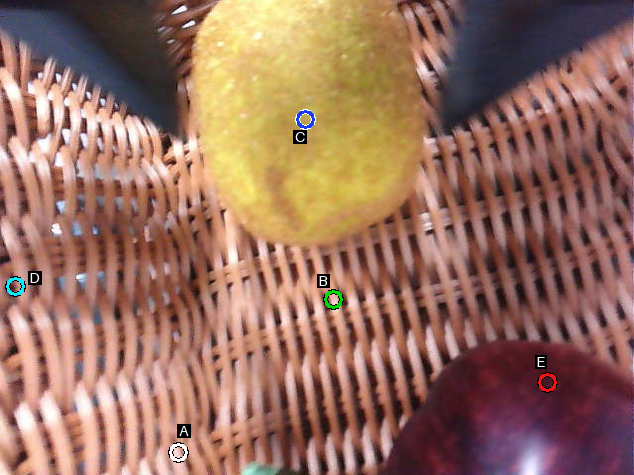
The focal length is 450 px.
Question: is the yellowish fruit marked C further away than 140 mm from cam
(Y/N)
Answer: N

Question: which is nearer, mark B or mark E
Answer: mark E

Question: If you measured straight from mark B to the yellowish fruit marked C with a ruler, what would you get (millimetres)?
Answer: 59

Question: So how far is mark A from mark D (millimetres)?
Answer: 59

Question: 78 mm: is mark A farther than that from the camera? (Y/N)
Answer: Y

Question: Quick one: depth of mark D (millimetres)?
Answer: 96

